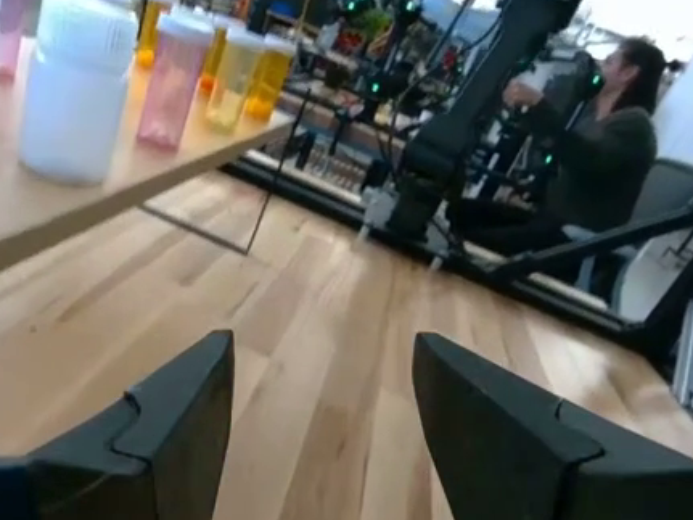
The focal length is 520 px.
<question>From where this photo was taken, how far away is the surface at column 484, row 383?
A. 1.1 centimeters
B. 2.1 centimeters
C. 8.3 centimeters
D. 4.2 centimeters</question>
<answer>C</answer>
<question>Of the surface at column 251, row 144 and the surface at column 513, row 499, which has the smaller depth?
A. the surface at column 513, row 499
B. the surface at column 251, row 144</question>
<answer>A</answer>
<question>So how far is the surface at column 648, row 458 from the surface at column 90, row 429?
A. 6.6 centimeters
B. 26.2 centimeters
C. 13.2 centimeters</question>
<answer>A</answer>
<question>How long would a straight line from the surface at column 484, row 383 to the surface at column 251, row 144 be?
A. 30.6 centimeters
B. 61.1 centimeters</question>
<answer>A</answer>
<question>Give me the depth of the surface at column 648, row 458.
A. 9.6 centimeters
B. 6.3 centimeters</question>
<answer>B</answer>
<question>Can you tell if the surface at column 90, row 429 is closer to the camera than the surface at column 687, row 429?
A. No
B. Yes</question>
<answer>B</answer>
